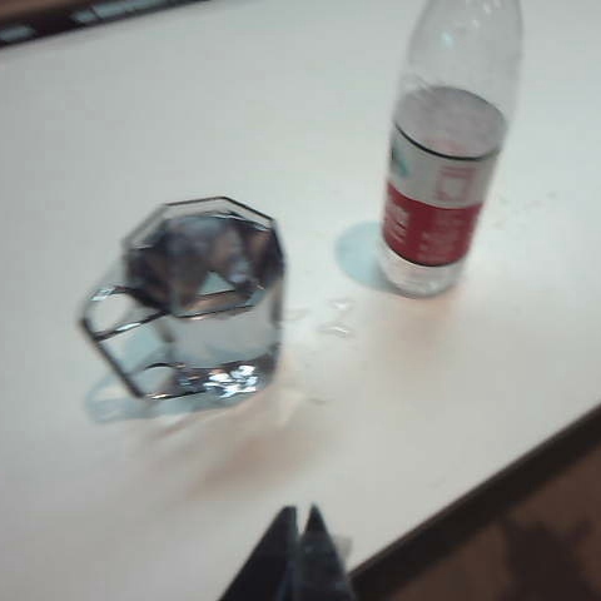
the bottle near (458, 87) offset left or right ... 5.9cm right
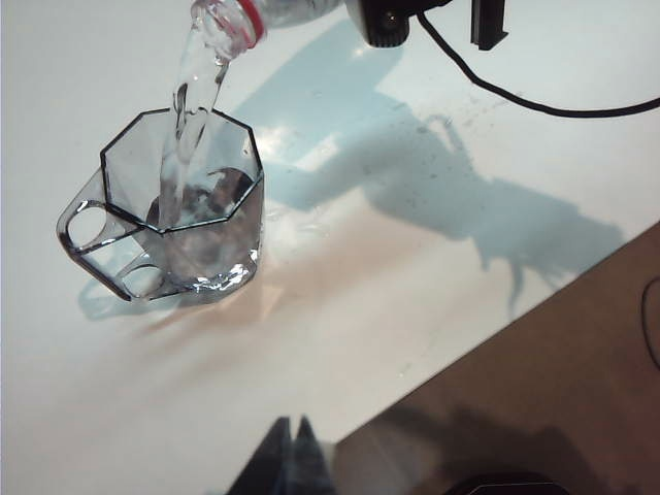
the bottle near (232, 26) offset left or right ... 4.1cm left
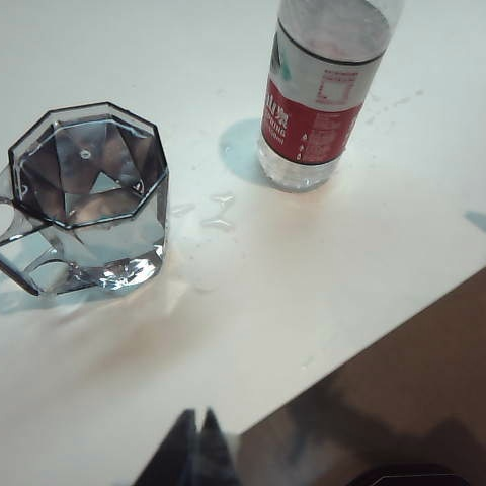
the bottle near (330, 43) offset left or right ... 5.5cm right
